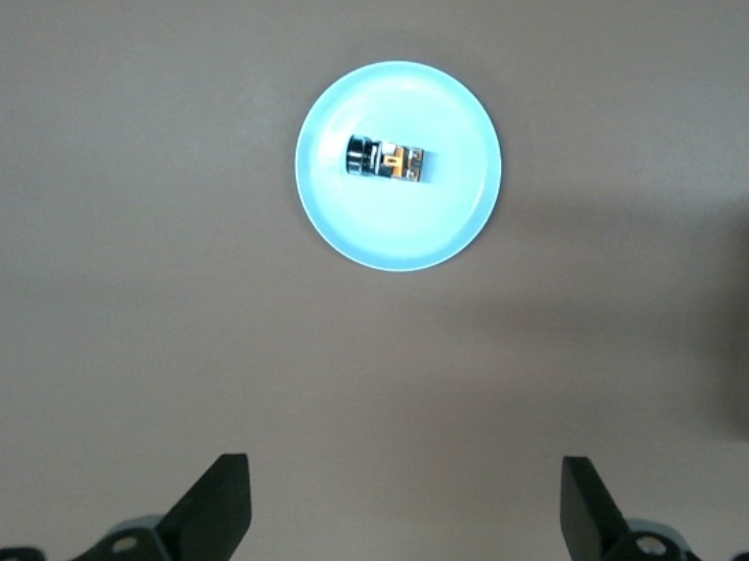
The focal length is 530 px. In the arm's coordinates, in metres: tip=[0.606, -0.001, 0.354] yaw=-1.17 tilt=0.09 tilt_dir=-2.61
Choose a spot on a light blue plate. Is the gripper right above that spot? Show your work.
Light blue plate: at (396, 225)
Going straight down, the gripper lands at: (423, 285)
Offset right in the picture ≈ -0.024 m
Offset up in the picture ≈ 0.060 m
Picture right, in the arm's axes = (cos(yaw), sin(yaw)) = (cos(-1.17), sin(-1.17)) = (0.390, -0.921)
Picture up, in the arm's axes = (-sin(yaw), cos(yaw)) = (0.921, 0.390)
Move = offset right × picture right + offset up × picture up = -0.024 × (0.390, -0.921) + 0.060 × (0.921, 0.390) = (0.046, 0.046) m
Target = tip + move = (0.606, -0.001) + (0.046, 0.046) = (0.652, 0.045) m
Distance to move = √(0.046² + 0.046²) = 0.065 m
Lined up (within 0.02 m)? 0.065 ≥ 0.02, so no
